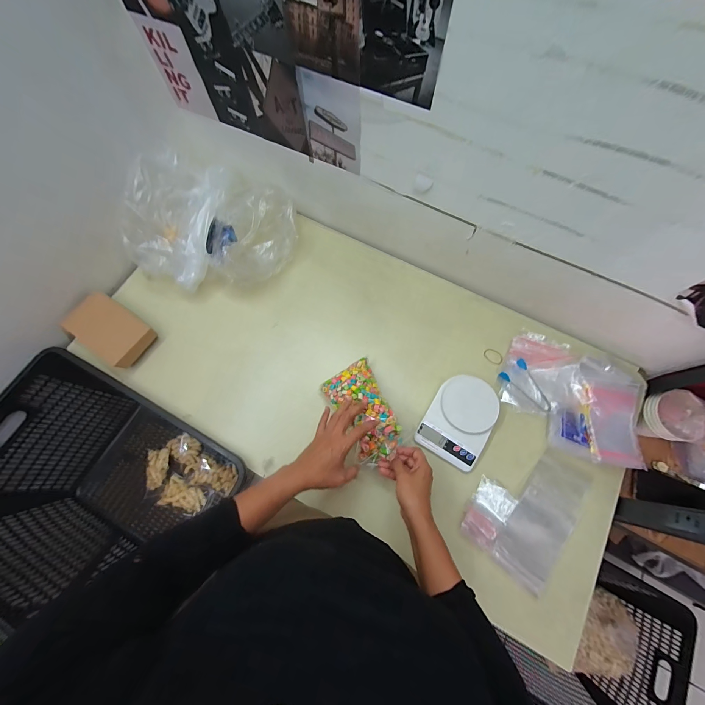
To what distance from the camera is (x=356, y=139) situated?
21.46 inches

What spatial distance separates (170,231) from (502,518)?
37.76 inches

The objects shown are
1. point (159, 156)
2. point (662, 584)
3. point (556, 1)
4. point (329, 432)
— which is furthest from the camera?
point (662, 584)

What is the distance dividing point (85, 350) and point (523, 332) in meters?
1.025

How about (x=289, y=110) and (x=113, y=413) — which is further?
(x=113, y=413)

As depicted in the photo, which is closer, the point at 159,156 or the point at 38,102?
the point at 38,102

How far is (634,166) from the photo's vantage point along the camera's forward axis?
1.232 ft

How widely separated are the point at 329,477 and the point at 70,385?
0.751 m

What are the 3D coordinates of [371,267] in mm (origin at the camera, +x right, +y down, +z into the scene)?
(50, -218, 774)

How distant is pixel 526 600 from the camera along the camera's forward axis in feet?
1.882

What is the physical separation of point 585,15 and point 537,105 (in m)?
0.086

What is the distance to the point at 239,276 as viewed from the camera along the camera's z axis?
2.241ft

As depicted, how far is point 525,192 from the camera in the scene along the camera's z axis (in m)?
0.473

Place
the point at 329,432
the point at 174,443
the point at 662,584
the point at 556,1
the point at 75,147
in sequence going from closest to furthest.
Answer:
the point at 556,1 → the point at 329,432 → the point at 75,147 → the point at 174,443 → the point at 662,584

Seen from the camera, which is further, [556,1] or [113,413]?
[113,413]

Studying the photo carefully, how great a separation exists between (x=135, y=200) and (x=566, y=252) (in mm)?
907

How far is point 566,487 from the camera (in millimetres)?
586

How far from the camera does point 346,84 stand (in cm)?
47.1

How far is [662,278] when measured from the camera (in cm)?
47.7

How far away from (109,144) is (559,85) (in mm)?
801

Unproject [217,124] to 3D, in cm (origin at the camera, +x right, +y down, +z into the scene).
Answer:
(-30.6, -51.5, 68.1)

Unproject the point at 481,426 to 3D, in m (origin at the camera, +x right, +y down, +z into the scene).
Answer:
(0.263, 0.151, 0.613)

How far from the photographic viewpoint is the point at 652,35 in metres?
0.285
